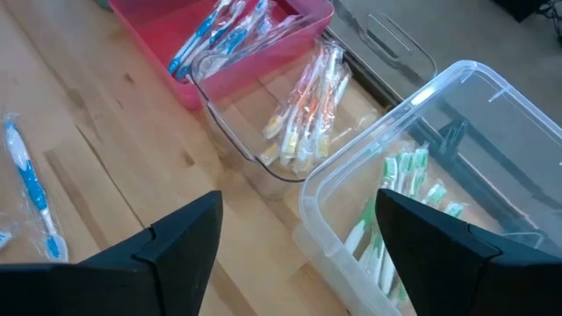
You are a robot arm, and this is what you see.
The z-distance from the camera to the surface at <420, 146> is 41 centimeters.
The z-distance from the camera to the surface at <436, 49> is 179 centimeters.
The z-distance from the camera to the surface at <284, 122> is 35 centimeters.
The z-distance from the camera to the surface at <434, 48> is 179 centimeters.
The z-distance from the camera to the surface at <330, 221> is 34 centimeters.
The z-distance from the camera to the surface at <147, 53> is 36 centimeters.
